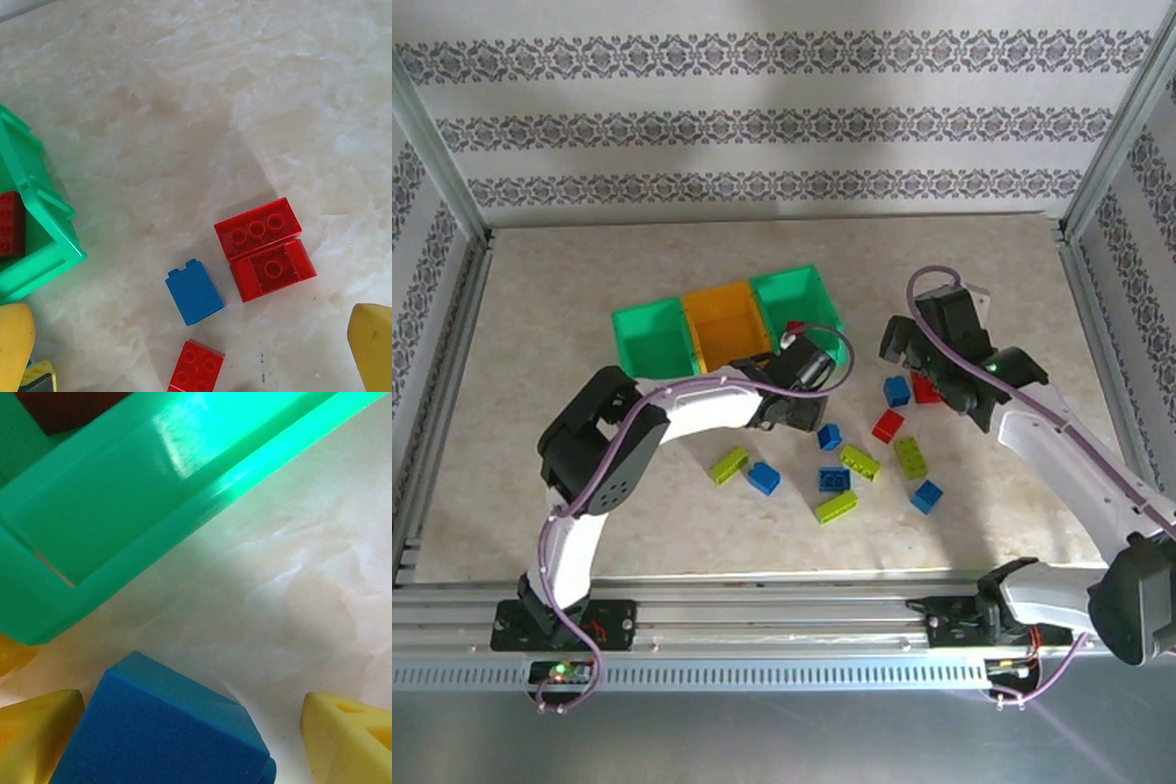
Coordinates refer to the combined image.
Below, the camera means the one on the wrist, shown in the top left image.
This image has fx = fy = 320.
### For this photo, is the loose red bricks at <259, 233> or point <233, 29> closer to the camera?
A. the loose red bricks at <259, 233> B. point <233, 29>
A

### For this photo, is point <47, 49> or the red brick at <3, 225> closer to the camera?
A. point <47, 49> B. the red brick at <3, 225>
B

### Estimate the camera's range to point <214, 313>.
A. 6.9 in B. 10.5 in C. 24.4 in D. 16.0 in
B

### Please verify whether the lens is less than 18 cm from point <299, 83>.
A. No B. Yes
A

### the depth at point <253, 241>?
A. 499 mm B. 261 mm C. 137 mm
B

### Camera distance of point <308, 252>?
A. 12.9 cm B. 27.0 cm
B

